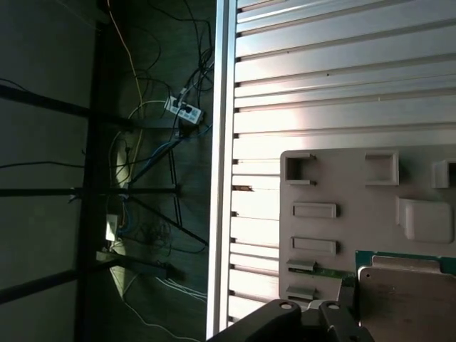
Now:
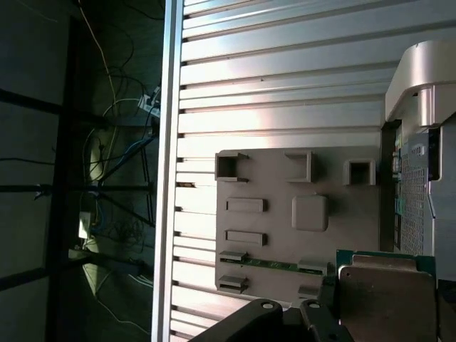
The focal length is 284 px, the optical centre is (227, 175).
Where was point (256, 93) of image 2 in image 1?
[320, 89]
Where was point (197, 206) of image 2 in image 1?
[255, 211]
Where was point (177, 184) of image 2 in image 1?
[233, 187]
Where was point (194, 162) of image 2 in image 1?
[251, 164]
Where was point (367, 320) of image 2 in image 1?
moved
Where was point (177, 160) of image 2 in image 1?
[233, 162]
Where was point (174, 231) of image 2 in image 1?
[231, 238]
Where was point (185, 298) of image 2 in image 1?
[242, 309]
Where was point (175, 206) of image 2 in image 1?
[231, 211]
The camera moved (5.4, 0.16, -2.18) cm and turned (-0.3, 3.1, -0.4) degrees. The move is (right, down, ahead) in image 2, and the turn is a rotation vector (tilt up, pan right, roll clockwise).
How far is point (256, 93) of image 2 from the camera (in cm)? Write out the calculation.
In image 1: (320, 89)
Lens distortion: small
Corrected for the turn = (320, 89) rotated by (0.3, -3.1, 0.4) degrees = (304, 89)
Shift in x = 304 - 256 = 48 px
Pixels from centre = 304 - 227 = 77 px
Depth = (focal length · move right - pixels from centre · move ahead) / shift = (284 · 5.4 - 77 · (-2.18)) / 48 = (1533.6 - (-167.86)) / 48 = 1701.46 / 48 = 35.4 cm
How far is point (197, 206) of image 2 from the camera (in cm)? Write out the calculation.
In image 1: (255, 211)
Lens distortion: small
Corrected for the turn = (255, 211) rotated by (0.3, -3.1, 0.4) degrees = (239, 209)
Shift in x = 239 - 197 = 42 px
Pixels from centre = 239 - 227 = 12 px
Depth = (focal length · move right - pixels from centre · move ahead) / shift = (284 · 5.4 - 12 · (-2.18)) / 42 = (1533.6 - (-26.16)) / 42 = 1559.76 / 42 = 37.1 cm
